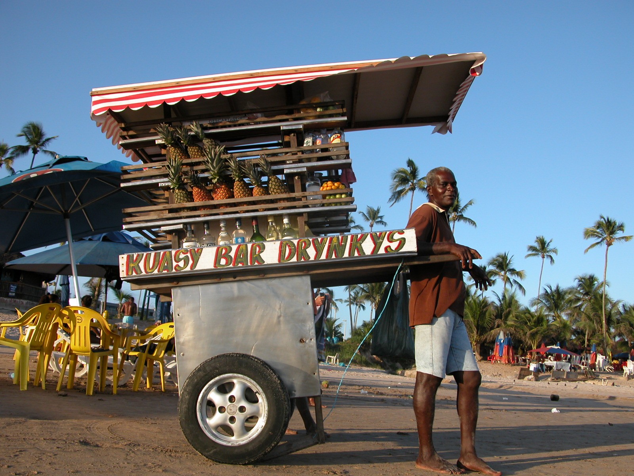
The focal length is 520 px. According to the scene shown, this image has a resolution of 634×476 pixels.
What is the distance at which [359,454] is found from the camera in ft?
12.3

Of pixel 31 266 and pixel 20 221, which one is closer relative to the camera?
pixel 20 221

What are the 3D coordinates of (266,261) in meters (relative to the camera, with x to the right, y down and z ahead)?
(-0.33, 0.16, 3.42)

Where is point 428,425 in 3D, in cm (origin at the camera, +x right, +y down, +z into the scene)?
(71, 120, 334)

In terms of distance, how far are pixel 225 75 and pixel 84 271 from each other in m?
13.2

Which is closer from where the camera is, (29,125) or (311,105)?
(311,105)

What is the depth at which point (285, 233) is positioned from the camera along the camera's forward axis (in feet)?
13.7

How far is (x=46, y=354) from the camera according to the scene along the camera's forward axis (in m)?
6.06

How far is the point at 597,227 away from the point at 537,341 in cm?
1756

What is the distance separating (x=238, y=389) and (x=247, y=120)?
2408 millimetres

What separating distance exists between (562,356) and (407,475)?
149 feet

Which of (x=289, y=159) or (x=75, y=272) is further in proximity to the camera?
(x=75, y=272)

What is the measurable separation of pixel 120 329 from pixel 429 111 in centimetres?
471

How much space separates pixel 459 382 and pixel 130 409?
3447 mm

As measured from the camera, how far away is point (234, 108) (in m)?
5.11

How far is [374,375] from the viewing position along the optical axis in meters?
19.5

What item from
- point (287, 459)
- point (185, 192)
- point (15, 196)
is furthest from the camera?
point (15, 196)

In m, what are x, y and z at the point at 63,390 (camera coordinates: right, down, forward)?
(-2.95, 1.78, 6.09)

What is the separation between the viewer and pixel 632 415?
926cm

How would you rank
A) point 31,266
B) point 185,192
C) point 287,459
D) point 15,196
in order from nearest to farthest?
point 287,459, point 185,192, point 15,196, point 31,266

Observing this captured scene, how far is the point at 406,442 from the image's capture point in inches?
175

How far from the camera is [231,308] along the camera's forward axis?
138 inches

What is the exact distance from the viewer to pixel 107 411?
196 inches
